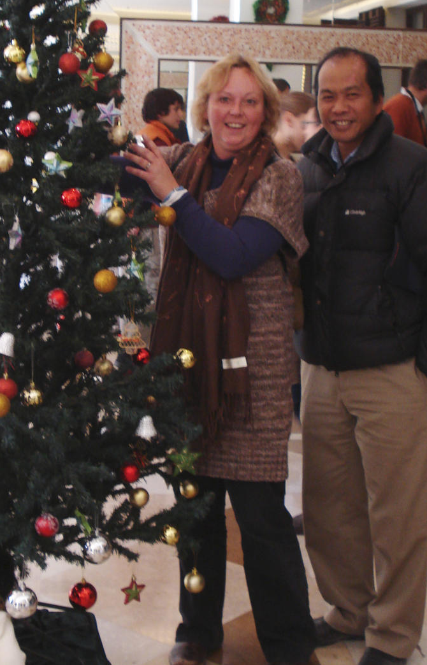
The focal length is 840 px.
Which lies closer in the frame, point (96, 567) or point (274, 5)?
point (96, 567)

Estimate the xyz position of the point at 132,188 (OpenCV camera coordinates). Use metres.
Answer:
(-0.20, -0.36, 2.11)

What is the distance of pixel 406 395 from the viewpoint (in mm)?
2165

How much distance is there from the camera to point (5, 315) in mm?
1726

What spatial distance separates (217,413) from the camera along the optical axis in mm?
2055

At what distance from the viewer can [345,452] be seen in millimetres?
2343

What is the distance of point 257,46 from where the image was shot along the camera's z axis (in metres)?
8.11

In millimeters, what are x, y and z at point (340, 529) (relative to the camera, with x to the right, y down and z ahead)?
(352, 548, 2387)

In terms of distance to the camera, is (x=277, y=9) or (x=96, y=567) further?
(x=277, y=9)

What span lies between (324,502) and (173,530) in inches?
24.1

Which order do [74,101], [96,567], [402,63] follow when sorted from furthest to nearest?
[402,63] > [96,567] > [74,101]

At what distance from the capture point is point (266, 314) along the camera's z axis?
2082mm

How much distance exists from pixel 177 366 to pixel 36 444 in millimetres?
461

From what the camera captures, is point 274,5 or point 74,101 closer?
point 74,101

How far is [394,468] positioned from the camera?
220cm

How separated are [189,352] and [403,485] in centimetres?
69

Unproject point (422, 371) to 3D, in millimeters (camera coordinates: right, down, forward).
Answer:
(531, 97, 2162)

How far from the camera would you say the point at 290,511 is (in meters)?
3.45

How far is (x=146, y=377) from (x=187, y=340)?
0.23 metres

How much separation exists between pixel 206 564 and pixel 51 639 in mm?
445

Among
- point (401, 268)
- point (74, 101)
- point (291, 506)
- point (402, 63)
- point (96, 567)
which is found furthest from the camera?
point (402, 63)

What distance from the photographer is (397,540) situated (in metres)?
2.23

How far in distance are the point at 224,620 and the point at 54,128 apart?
1573 millimetres
